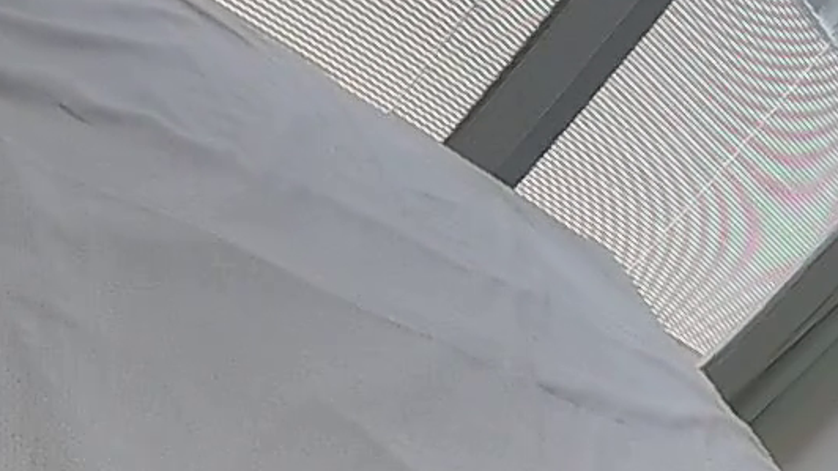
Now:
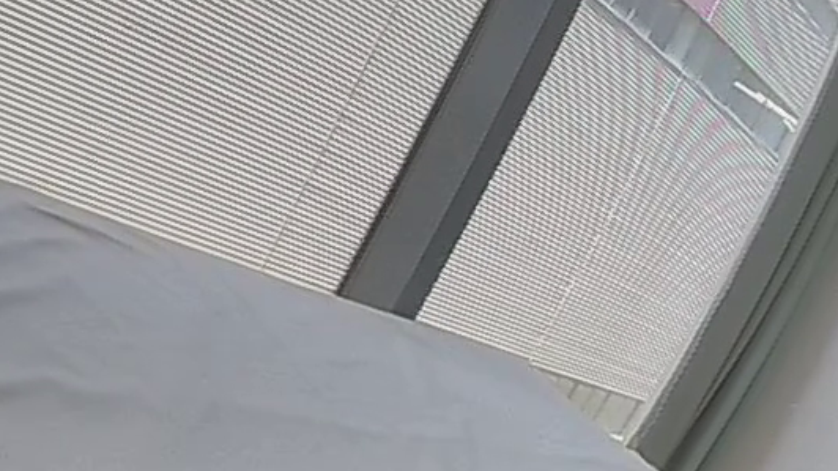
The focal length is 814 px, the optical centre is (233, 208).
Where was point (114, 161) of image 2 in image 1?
out of view
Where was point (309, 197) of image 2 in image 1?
[426, 56]
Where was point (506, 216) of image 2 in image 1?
[619, 121]
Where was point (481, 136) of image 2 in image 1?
[612, 31]
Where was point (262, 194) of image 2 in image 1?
[380, 42]
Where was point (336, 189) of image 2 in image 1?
[454, 54]
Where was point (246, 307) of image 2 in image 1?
[345, 136]
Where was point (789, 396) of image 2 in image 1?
out of view
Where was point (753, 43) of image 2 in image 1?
out of view
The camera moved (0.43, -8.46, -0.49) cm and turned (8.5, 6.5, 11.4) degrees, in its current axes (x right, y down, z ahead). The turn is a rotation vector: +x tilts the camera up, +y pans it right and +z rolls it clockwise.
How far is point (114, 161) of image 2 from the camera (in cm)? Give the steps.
Same point in image 1: out of view, so can't triangulate
Depth by eye: about 130.3 cm
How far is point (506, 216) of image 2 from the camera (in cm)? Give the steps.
Same point in image 1: (619, 121)
Lens distortion: too large to triangulate
Depth by eye: about 156.6 cm
